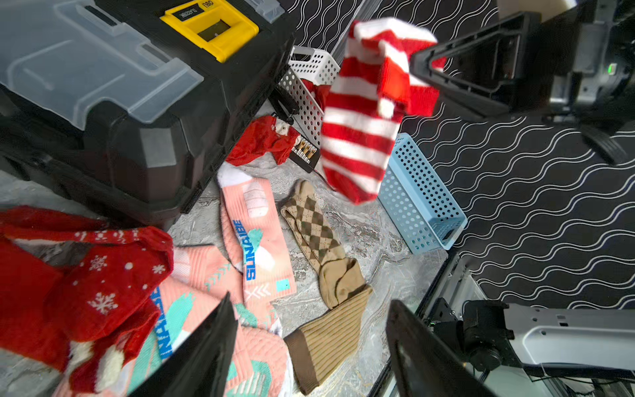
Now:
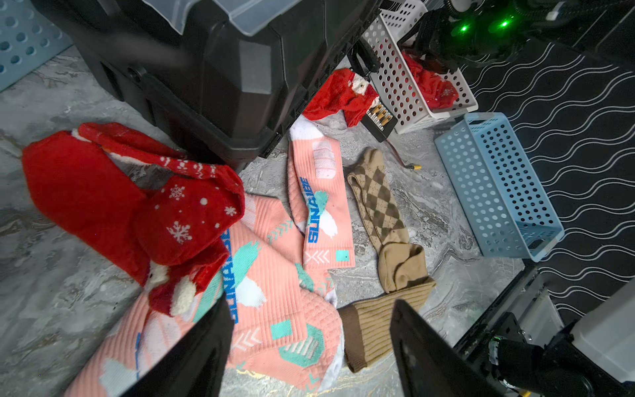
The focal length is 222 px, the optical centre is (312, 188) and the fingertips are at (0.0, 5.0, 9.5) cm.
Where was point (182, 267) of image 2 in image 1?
[108, 338]
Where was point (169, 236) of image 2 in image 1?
[91, 310]
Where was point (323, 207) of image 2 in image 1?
[258, 244]
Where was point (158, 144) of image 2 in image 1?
[74, 218]
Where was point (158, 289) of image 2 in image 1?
[80, 369]
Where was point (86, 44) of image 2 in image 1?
out of view
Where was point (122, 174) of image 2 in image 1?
[31, 257]
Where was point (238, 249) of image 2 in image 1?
[171, 305]
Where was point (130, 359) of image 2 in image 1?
out of view
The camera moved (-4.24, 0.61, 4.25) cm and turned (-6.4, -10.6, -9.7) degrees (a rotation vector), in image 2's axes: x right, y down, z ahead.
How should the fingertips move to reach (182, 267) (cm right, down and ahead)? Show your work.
Match in image 1: (108, 338)
Lens distortion: small
With the camera's turn undone = (108, 338) rotated by (6.4, 10.6, 9.7) degrees = (166, 261)
Shift in x = 166 - 182 = -16 px
Pixels from centre = 166 - 312 = -146 px
Depth = (focal length × move right - pixels from centre × move ahead) / shift = (222 × (-4.24) - (-146) × 4.25) / (-16) = (-941.28 - (-620.5)) / (-16) = -320.78 / (-16) = 20.0 cm
Right of the camera ≈ -11.7 cm
Down from the camera ≈ 6.8 cm
From the fingertips = (right, down, depth) - fingertips = (-11.7, 6.8, 20.0) - (0.0, 5.0, 9.5) = (-11.7, 1.8, 10.5) cm
If I closed now, would that point be between the fingertips? no
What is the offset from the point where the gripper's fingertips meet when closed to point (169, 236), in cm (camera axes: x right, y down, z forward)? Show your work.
Match in image 1: (91, 310)
Lens distortion: small
With the camera's turn undone = (91, 310) rotated by (6.4, 10.6, 9.7) degrees = (156, 237)
Shift in x = 156 - 169 = -13 px
Pixels from centre = 156 - 312 = -156 px
Depth = (focal length × move right - pixels from centre × move ahead) / shift = (222 × (-4.24) - (-156) × 4.25) / (-13) = (-941.28 - (-663)) / (-13) = -278.28 / (-13) = 21.4 cm
Right of the camera ≈ -13.8 cm
Down from the camera ≈ 4.4 cm
From the fingertips = (right, down, depth) - fingertips = (-13.8, 4.4, 21.4) - (0.0, 5.0, 9.5) = (-13.8, -0.6, 11.9) cm
If I closed now, would that point be between the fingertips? no
